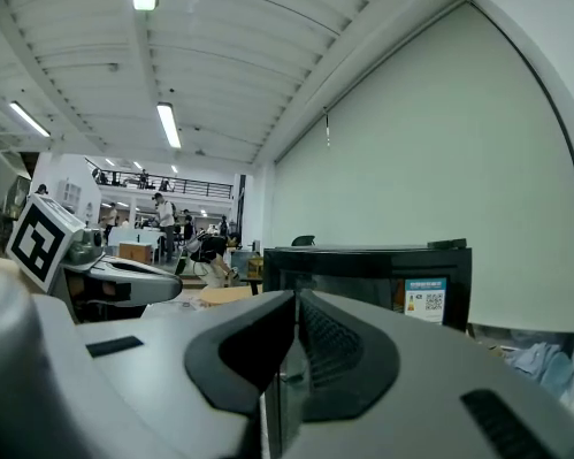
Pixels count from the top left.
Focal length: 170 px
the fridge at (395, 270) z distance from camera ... 24.7 cm
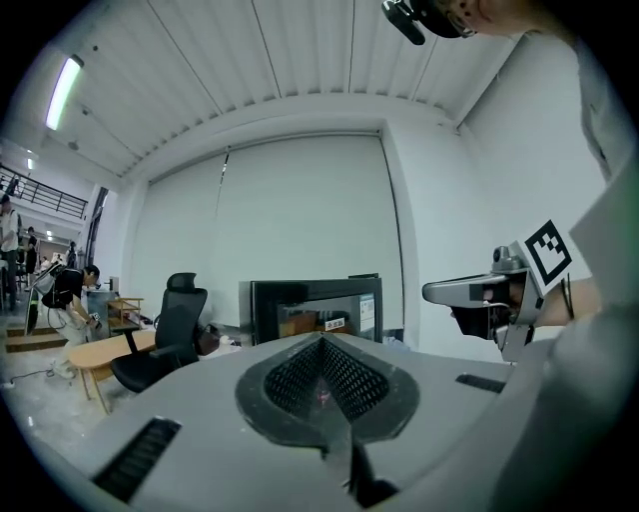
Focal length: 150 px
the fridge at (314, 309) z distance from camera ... 31.9 cm
